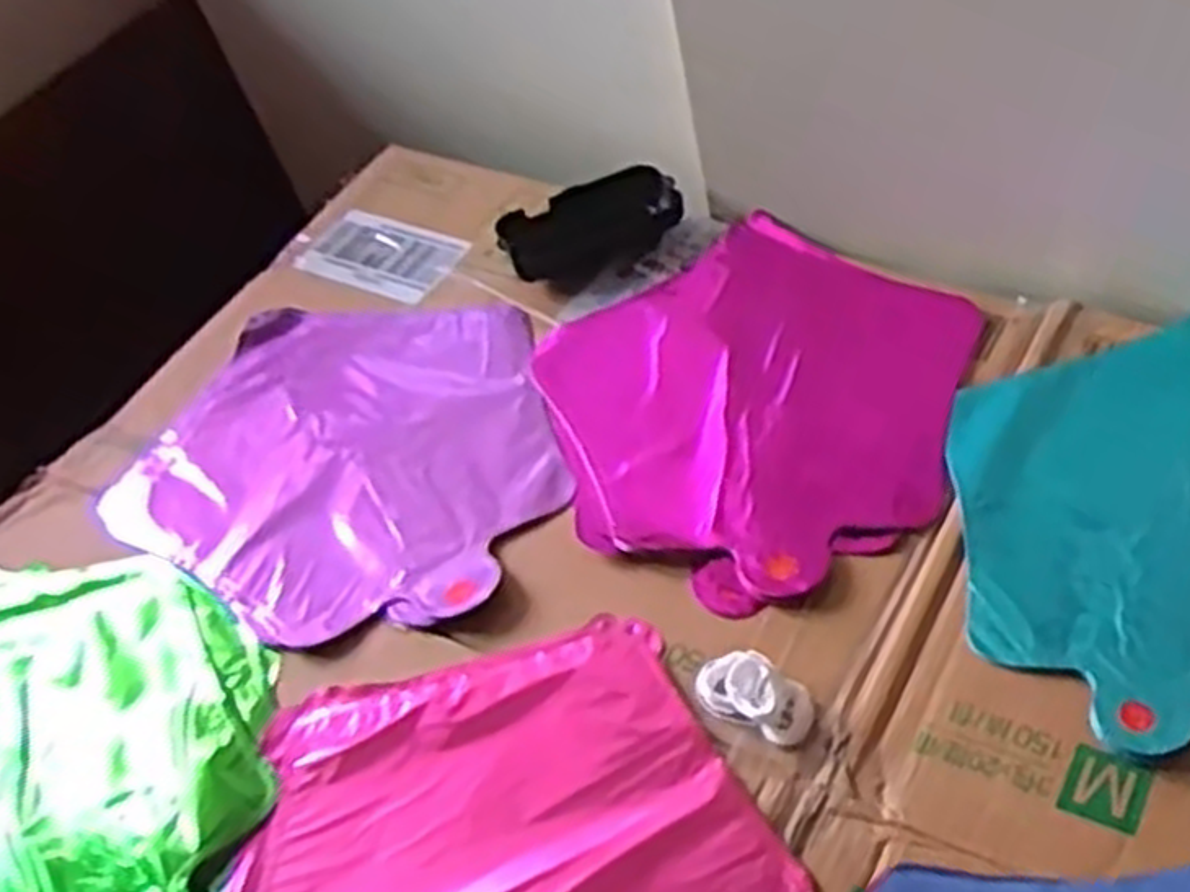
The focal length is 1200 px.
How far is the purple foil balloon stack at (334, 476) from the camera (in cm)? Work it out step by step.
Endpoints: (103, 493), (573, 493)
True span ≈ 25.1 cm
Span in pixels = 573 − 103 = 470 px
Distance from the camera = focal length × true span / span in pixels = 1200 × 25.1 / 470 = 64.1 cm
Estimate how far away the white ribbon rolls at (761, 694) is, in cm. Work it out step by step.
Endpoints: (699, 668), (816, 723)
True span ≈ 5.6 cm
Span in pixels = √((816 − 699)² + (723 − 668)²) = 129 px
Distance from the camera = focal length × true span / span in pixels = 1200 × 5.6 / 129 = 52.1 cm
